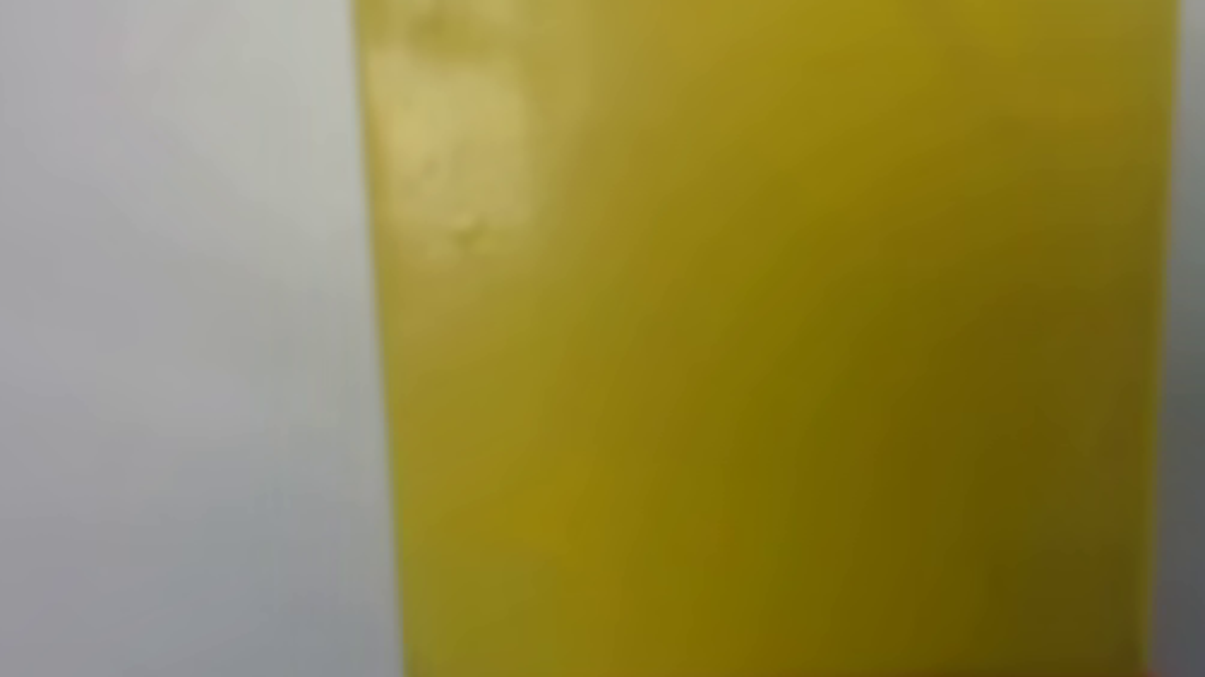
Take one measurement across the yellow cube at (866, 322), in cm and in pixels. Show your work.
Physical span ~ 4.3 cm
Edges: (382, 322), (1158, 322)
Apparent span = 1158 - 382 = 776 px
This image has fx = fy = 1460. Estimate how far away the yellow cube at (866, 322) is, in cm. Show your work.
Distance from the camera = focal length * physical span / apparent span = 1460 * 4.3 / 776 = 8.1 cm
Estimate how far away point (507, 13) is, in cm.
7.8
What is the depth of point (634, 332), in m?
0.081
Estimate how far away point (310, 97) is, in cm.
10.9
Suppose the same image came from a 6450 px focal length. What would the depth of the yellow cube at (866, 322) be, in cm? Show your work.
Distance from the camera = focal length * physical span / apparent span = 6450 * 4.3 / 776 = 35.7 cm
